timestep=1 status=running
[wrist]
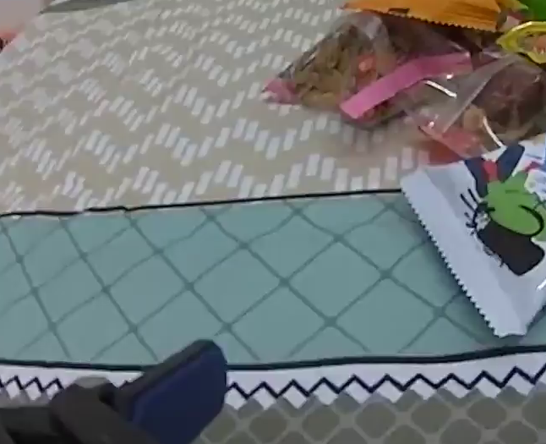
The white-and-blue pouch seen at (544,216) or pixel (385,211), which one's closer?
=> white-and-blue pouch seen at (544,216)
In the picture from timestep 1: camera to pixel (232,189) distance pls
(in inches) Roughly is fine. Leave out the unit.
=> 11
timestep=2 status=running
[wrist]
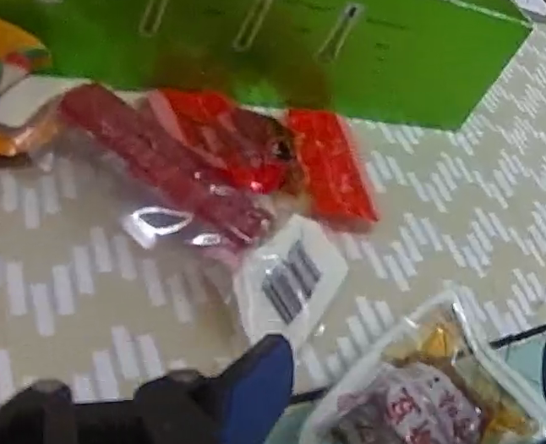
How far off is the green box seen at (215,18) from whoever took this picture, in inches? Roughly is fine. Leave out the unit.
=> 8
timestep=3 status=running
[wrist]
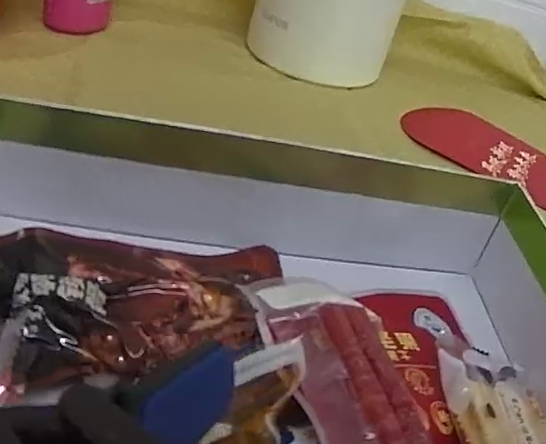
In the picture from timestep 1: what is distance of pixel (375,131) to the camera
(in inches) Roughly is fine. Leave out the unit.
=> 11
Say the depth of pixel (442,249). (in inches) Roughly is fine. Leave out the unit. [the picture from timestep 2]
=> 9
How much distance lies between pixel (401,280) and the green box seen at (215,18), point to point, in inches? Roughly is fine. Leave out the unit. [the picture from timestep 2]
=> 4
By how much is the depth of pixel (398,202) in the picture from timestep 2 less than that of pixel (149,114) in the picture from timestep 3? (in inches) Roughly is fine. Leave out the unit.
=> 7
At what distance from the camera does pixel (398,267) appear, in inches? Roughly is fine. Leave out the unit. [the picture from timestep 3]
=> 14
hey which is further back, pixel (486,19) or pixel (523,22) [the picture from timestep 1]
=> pixel (523,22)
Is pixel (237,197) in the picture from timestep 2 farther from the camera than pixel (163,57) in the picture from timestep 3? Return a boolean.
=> false
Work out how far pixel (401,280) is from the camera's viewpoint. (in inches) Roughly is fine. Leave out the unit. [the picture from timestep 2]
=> 9
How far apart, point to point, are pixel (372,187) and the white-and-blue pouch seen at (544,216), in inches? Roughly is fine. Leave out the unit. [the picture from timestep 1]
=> 3
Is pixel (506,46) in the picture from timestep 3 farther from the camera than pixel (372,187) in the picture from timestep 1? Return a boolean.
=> true
